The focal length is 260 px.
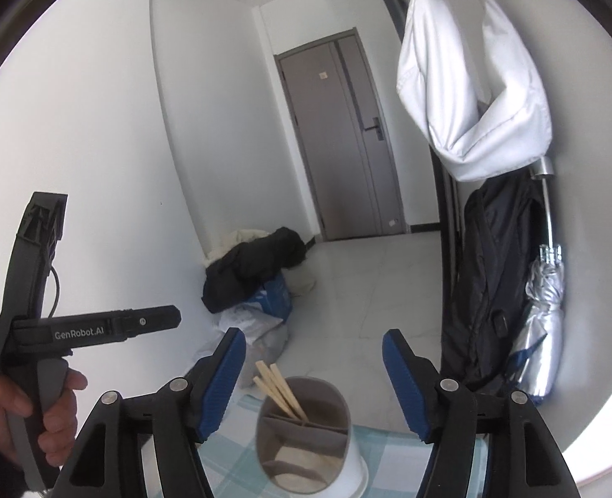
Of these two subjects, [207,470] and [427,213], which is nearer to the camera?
[207,470]

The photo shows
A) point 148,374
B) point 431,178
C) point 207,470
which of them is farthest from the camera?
point 431,178

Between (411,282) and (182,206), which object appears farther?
(411,282)

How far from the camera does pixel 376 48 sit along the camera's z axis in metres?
1.697

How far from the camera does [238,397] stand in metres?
0.946

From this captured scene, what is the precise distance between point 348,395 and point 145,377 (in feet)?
2.861

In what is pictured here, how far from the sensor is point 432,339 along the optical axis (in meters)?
0.985

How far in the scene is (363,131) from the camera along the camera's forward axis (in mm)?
2098

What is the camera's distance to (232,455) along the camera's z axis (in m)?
0.316

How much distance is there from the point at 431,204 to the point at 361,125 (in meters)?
0.950

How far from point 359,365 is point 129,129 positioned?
148.3 centimetres

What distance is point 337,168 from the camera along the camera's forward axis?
92.05 inches

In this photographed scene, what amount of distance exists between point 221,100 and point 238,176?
1.882 ft

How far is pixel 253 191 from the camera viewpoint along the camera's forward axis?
5.886 ft

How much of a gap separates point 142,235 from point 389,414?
1.213 m

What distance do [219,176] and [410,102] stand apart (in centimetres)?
141.0

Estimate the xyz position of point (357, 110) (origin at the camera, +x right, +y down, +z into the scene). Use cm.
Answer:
(44.4, -124.8, 203.2)

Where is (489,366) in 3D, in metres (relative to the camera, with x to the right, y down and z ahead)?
(0.281, 0.175, 0.289)

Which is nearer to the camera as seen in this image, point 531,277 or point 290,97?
point 531,277

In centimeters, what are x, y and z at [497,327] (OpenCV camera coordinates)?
(26.5, 10.5, 27.1)

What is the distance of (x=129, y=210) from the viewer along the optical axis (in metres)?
0.921

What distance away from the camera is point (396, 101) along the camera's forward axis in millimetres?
1863

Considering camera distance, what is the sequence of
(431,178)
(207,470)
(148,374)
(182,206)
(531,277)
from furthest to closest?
1. (431,178)
2. (182,206)
3. (148,374)
4. (207,470)
5. (531,277)
